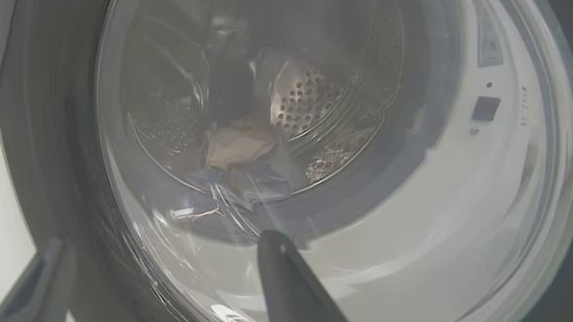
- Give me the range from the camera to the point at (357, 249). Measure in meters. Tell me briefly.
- From the lens, the point at (357, 249) is about 0.520 meters away.
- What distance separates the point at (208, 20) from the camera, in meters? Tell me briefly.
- In camera coordinates, the point at (208, 20) has a depth of 0.400 meters.
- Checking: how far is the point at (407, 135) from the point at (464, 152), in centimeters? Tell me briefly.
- The real-world distance between the point at (407, 135) and the point at (464, 152) is approximately 5.5 centimeters.
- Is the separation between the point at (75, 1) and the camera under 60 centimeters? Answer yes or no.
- Yes.
